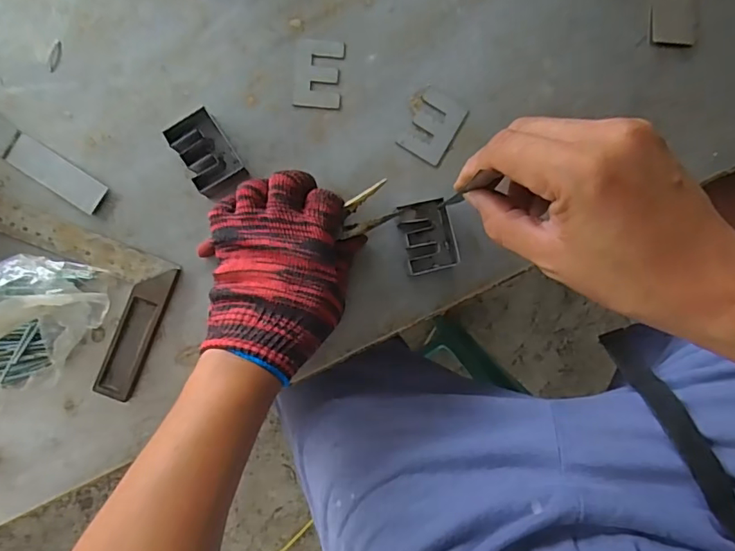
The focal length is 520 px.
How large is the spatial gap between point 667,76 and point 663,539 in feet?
1.17

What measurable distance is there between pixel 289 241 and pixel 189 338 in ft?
0.41

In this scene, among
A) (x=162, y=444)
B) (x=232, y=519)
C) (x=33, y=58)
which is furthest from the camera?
(x=232, y=519)

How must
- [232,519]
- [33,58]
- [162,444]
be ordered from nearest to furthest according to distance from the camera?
[162,444] < [33,58] < [232,519]

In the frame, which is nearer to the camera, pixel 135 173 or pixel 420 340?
pixel 135 173

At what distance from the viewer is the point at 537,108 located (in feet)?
1.38

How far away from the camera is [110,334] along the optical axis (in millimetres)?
403

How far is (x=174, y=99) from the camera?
40.7cm

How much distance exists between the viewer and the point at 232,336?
35.6 centimetres

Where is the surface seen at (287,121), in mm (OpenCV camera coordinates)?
(-64, -123, 410)

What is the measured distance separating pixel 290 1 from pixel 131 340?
0.29 metres

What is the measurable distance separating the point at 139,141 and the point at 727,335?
0.41 metres

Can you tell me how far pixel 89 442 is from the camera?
1.338ft

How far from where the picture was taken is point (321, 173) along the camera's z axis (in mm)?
409

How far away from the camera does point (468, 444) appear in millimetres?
415

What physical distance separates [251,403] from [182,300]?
12.3cm

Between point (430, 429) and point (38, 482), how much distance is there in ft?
1.04

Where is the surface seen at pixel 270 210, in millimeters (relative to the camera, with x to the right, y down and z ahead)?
(-69, -46, 367)

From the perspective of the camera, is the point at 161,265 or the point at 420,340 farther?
the point at 420,340

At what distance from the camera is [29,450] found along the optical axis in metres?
0.41

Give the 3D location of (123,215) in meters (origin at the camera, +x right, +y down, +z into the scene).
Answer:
(-0.193, -0.047, 0.406)

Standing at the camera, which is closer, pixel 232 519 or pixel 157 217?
pixel 157 217

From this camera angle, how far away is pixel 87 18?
40.2cm
